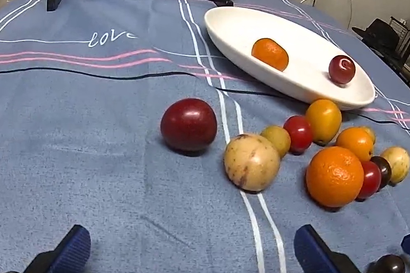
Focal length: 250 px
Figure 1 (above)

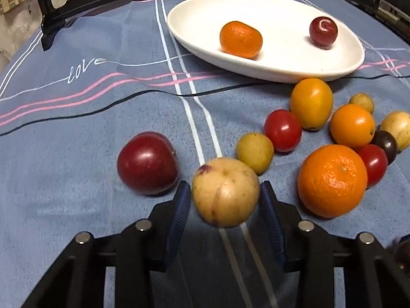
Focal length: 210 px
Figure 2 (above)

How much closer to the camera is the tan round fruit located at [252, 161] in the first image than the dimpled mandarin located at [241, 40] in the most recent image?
2.9 cm

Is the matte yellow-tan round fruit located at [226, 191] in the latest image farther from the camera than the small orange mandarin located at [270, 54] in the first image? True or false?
false

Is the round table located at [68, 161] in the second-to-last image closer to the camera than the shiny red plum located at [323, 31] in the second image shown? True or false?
true

